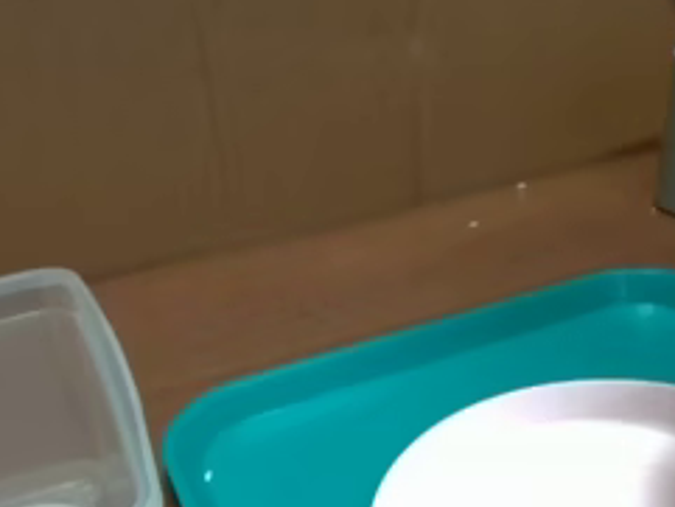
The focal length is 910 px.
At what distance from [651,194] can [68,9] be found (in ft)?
1.33

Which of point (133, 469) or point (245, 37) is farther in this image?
point (245, 37)

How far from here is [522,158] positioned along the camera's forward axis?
69.4 cm

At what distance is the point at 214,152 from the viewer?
0.61 metres

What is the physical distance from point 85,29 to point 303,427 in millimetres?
285

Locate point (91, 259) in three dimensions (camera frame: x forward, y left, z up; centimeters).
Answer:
(60.8, 16.3, -0.5)

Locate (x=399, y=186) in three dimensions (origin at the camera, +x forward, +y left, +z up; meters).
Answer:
(0.666, -0.045, 0.047)

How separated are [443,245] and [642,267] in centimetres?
13.0

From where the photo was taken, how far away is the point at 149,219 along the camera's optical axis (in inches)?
24.10

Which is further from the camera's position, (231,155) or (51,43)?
(231,155)

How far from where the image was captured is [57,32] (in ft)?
1.81

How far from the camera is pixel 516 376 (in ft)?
1.45

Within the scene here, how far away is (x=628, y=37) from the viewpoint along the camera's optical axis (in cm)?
68.9

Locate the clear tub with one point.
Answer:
(63,396)

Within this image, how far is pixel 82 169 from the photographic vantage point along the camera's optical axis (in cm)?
58.6

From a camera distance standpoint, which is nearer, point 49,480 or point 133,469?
point 133,469

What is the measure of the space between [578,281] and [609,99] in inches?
10.13

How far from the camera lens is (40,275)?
35.7 cm
